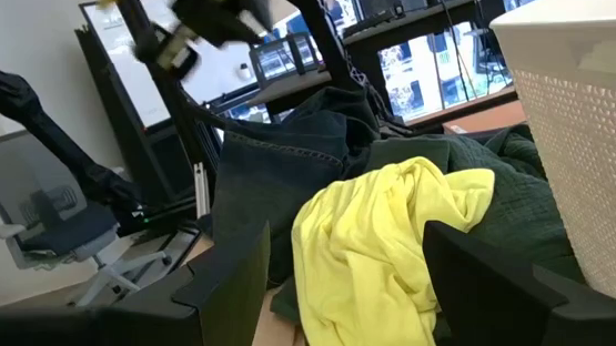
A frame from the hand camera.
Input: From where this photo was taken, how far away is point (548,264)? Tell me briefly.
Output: The camera sees point (548,264) at a depth of 235mm.
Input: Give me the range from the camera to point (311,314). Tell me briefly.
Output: Point (311,314) is at a depth of 314mm.
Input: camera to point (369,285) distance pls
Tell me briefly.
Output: Point (369,285) appears at a camera distance of 271mm.
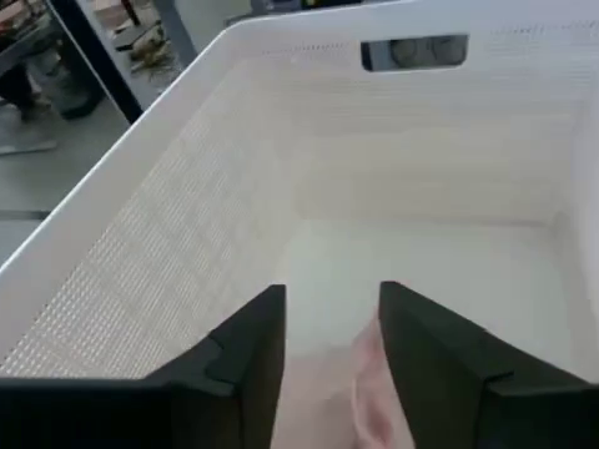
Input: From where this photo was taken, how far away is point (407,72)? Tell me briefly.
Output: The camera sees point (407,72) at a depth of 319mm.
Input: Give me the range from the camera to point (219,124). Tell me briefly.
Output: Point (219,124) is at a depth of 318mm.
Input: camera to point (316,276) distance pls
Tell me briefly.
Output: Point (316,276) appears at a camera distance of 403mm.
